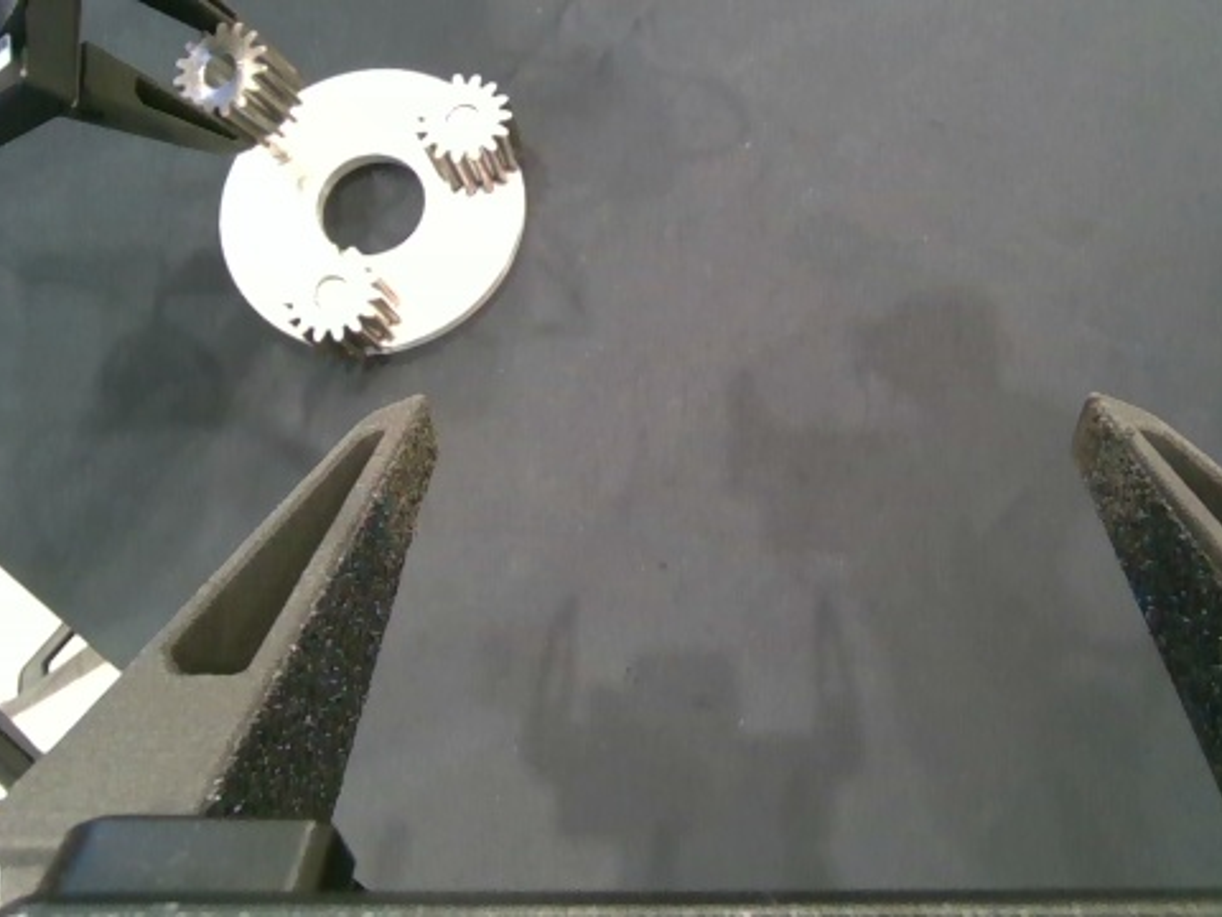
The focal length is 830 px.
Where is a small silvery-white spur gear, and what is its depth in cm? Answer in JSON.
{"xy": [342, 309], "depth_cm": 34.9}
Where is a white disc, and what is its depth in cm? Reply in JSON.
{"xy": [352, 128], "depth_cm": 37.5}
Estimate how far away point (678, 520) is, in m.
0.35
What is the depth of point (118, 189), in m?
0.38
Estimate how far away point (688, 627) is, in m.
0.34
